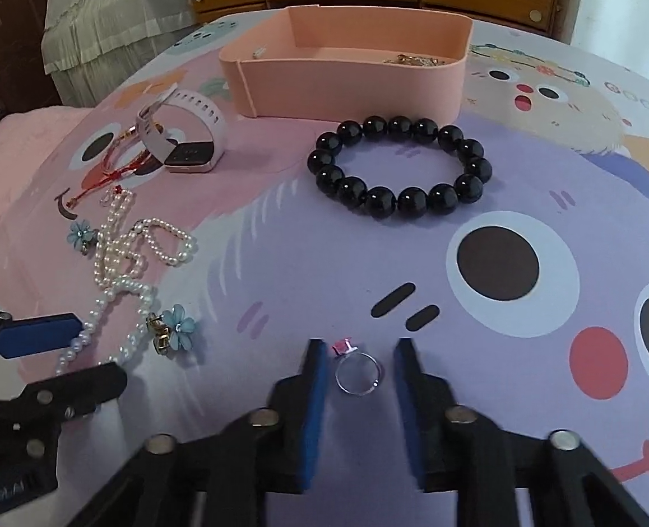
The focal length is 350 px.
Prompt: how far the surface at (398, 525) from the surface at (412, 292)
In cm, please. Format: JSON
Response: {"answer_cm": 9.5}

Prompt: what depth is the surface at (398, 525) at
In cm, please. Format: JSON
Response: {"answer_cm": 9.3}

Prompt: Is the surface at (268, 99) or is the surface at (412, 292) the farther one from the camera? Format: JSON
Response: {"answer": "surface at (268, 99)"}

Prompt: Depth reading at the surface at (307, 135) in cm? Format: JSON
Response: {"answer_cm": 21.2}

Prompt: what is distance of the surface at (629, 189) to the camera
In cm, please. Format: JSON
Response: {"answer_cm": 15.1}

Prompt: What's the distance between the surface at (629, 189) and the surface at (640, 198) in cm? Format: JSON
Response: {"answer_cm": 1.0}

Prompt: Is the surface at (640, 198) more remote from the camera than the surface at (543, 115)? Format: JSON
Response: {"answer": false}

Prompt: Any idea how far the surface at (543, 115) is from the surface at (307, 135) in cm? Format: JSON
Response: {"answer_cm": 17.2}

